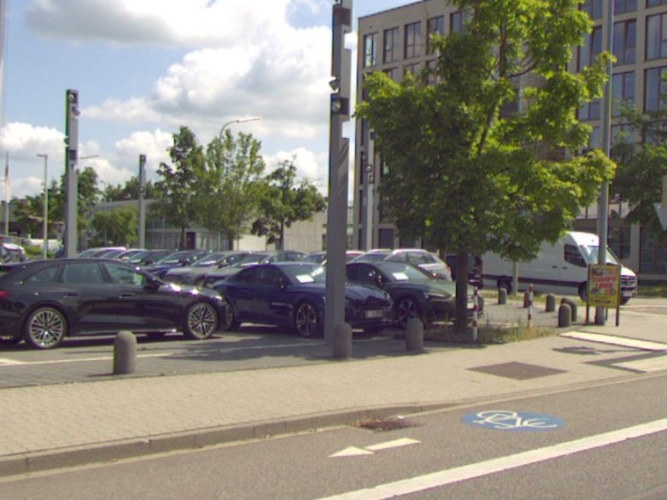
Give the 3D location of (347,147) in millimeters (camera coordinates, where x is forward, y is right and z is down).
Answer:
(14868, 241, -1677)

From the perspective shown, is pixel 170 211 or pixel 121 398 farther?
pixel 170 211

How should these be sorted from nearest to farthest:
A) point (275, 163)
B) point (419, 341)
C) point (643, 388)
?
point (643, 388), point (419, 341), point (275, 163)

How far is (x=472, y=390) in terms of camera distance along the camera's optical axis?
9902 mm

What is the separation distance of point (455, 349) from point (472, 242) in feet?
6.78

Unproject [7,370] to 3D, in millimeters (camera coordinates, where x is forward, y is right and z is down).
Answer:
(10158, -3825, 1361)

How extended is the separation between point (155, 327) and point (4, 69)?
644 centimetres

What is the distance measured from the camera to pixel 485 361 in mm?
12050

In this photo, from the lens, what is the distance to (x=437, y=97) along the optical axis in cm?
1463

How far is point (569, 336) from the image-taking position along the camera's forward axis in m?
15.5

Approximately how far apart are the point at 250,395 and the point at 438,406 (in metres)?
1.96

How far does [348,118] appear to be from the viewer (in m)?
14.9

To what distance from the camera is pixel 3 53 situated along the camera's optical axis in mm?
9616

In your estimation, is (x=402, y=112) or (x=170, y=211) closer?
(x=402, y=112)

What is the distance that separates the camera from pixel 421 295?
57.6 ft

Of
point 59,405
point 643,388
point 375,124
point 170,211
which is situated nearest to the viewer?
point 59,405

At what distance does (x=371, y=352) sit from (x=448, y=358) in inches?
44.4

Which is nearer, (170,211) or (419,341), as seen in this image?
(419,341)

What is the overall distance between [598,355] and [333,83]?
19.9ft

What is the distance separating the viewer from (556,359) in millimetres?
12444

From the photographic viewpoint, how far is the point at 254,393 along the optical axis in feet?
29.1

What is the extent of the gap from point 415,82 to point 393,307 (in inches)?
159

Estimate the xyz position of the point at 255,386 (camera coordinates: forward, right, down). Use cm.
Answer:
(928, -84, 140)
